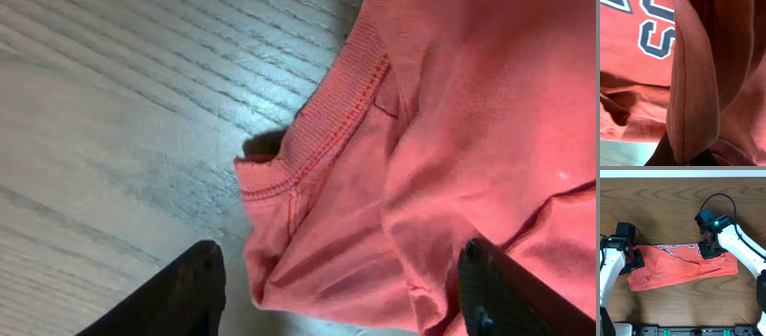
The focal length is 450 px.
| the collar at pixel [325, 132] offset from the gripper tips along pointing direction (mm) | 78 |
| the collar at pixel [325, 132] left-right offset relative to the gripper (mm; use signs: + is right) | -6 |
